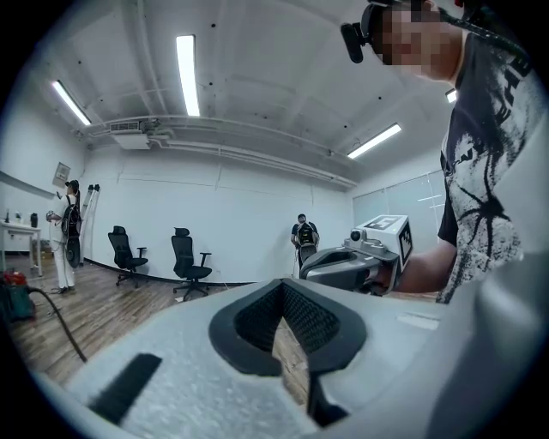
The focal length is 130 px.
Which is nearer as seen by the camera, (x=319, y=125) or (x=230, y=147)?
(x=230, y=147)

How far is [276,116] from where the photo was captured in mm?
2499

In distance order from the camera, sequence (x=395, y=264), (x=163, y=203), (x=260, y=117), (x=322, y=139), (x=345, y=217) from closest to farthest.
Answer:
(x=395, y=264)
(x=163, y=203)
(x=260, y=117)
(x=322, y=139)
(x=345, y=217)

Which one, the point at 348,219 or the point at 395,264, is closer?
the point at 395,264

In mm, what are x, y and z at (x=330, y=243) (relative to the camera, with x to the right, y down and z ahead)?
(1457, 720, 3498)

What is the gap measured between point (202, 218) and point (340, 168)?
390.9 cm

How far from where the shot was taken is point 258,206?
2935mm

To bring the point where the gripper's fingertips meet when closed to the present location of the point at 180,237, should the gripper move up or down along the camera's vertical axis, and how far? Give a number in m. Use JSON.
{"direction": "down", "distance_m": 0.293}

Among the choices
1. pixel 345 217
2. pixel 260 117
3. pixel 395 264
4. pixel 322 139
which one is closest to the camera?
pixel 395 264

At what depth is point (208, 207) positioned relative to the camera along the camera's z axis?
2.537 meters

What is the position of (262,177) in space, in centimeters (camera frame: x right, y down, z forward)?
(-38.8, -98.6, 306.2)

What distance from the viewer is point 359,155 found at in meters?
3.156

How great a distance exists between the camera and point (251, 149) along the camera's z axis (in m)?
2.670

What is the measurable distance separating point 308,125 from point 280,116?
69.4 centimetres

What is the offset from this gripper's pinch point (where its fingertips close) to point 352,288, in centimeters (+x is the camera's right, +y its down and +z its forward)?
(8.1, 3.1, 2.4)

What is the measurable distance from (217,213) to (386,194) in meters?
3.998

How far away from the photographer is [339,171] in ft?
11.586

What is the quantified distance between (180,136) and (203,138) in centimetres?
50.4

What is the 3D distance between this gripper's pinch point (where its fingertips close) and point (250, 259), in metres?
2.804

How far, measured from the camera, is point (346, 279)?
0.435 feet

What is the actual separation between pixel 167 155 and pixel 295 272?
4.131m

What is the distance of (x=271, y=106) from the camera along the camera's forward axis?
2.250 meters

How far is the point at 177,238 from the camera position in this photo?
1896 millimetres

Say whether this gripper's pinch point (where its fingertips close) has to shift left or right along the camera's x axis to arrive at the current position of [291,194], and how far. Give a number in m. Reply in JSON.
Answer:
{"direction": "right", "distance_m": 0.304}

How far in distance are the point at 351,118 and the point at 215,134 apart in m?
3.026

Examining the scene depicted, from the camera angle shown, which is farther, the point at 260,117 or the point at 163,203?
the point at 260,117

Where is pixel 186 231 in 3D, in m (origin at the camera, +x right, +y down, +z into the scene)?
(-1.736, 0.254, 2.145)
